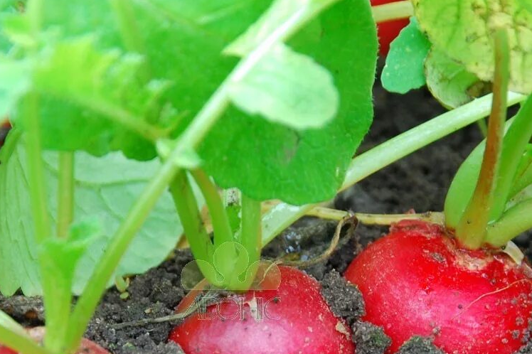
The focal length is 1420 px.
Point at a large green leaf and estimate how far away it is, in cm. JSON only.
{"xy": [90, 202], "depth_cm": 26.4}
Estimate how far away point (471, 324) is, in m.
0.25
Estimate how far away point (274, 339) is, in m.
0.24
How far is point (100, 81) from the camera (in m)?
0.20
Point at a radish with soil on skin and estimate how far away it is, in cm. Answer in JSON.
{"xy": [449, 293], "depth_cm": 25.3}
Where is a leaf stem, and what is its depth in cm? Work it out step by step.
Pixel: (171, 170)
Edge pixels: (67, 345), (305, 1)
Size in the image = sqrt((305 - 67)^2 + (345 - 1)^2) = 418 px
Actual size ≈ 6.1 cm
Depth = focal length * actual size / size in the image = 1420 * 6.1 / 418 = 20.7 cm
